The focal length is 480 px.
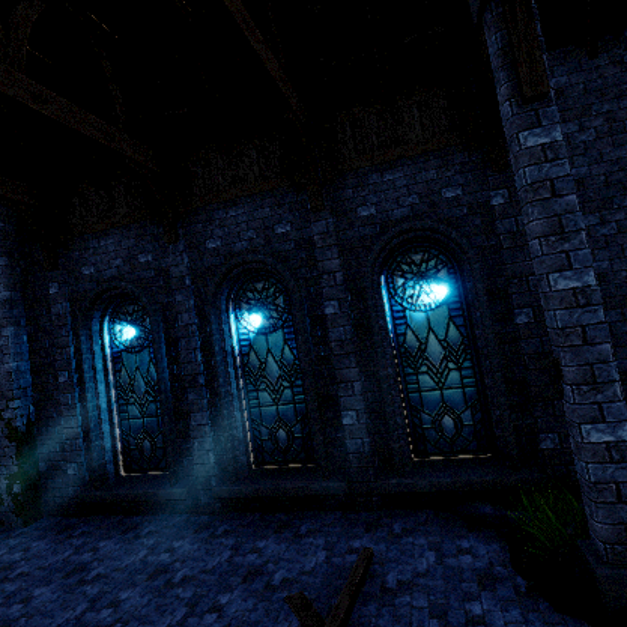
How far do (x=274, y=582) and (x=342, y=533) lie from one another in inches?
63.3

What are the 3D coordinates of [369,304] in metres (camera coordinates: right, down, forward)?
(0.89, -0.18, 8.36)

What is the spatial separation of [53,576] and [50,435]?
3486 mm

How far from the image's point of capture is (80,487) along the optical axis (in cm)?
989

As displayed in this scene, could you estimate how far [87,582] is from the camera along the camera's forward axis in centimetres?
713

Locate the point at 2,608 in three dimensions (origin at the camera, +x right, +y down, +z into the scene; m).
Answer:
(-4.41, 4.14, 6.63)

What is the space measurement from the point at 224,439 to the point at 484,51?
757 cm

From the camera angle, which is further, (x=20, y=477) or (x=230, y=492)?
(x=20, y=477)

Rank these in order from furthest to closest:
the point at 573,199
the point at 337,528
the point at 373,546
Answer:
the point at 337,528 → the point at 373,546 → the point at 573,199

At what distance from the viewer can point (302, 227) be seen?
8.85 m

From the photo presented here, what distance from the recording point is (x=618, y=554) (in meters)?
5.39

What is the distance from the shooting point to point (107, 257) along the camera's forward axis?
32.0ft

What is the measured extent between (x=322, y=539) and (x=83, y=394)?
225 inches

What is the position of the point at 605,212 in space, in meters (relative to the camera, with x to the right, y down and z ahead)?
(4.41, -1.58, 7.88)

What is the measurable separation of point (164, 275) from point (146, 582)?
208 inches

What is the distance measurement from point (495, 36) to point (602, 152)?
3385 millimetres

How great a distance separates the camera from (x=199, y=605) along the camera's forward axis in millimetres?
6276

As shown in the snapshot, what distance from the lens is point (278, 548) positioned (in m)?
7.64

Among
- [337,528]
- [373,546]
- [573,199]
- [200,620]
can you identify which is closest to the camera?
[573,199]

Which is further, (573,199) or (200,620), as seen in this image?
(200,620)

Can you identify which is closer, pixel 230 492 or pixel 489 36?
pixel 489 36

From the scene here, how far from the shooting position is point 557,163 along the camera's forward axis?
17.7 feet

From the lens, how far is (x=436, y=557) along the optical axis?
22.7 ft
